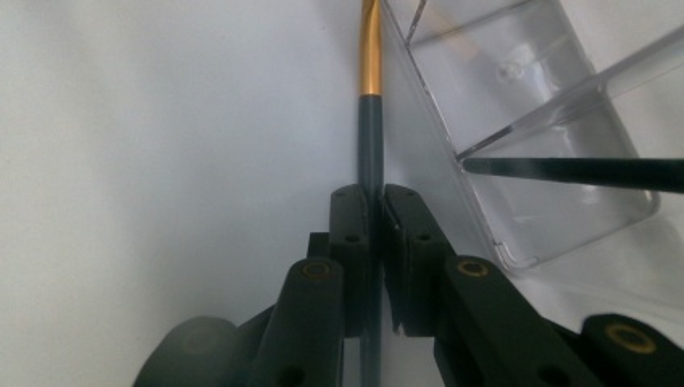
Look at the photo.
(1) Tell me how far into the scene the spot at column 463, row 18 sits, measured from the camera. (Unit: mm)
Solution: 120
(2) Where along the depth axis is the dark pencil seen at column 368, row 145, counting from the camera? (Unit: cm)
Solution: 10.4
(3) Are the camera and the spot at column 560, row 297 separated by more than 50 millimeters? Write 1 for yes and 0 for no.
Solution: 1
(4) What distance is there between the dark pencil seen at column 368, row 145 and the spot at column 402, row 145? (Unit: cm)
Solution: 1.8
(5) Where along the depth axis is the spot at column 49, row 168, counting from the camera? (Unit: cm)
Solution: 11.6
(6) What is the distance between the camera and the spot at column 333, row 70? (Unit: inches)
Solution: 4.7
